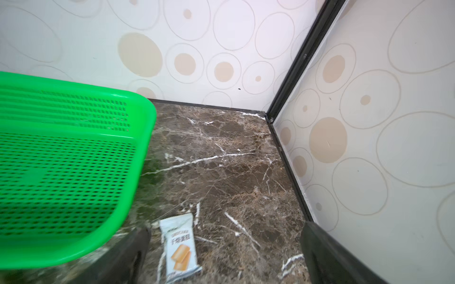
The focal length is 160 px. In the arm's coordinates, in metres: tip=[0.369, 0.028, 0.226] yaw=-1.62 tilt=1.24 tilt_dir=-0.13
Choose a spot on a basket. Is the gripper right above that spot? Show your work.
Basket: at (76, 130)
Going straight down, the gripper lands at: (195, 274)
Error right in the picture ≈ -0.280 m
Error up in the picture ≈ 0.213 m
Picture right, in the arm's axes = (cos(yaw), sin(yaw)) = (cos(-1.62), sin(-1.62)) = (-0.049, -0.999)
Picture up, in the arm's axes = (-sin(yaw), cos(yaw)) = (0.999, -0.049)
Move = error right × picture right + error up × picture up = -0.280 × (-0.049, -0.999) + 0.213 × (0.999, -0.049) = (0.227, 0.269) m
Target = tip + move = (0.369, 0.028) + (0.227, 0.269) = (0.596, 0.297) m
Distance to move = √(0.227² + 0.269²) = 0.352 m
Lined up (within 0.02 m)? 0.352 ≥ 0.02, so no
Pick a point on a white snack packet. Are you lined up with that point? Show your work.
White snack packet: at (176, 227)
Going straight down, the gripper lands at: (195, 274)
Error right in the picture ≈ -0.041 m
Error up in the picture ≈ 0.058 m
Picture right, in the arm's axes = (cos(yaw), sin(yaw)) = (cos(-1.62), sin(-1.62)) = (-0.049, -0.999)
Picture up, in the arm's axes = (-sin(yaw), cos(yaw)) = (0.999, -0.049)
Move = error right × picture right + error up × picture up = -0.041 × (-0.049, -0.999) + 0.058 × (0.999, -0.049) = (0.060, 0.038) m
Target = tip + move = (0.369, 0.028) + (0.060, 0.038) = (0.429, 0.066) m
Distance to move = √(0.060² + 0.038²) = 0.071 m
Lined up (within 0.02 m)? 0.071 ≥ 0.02, so no
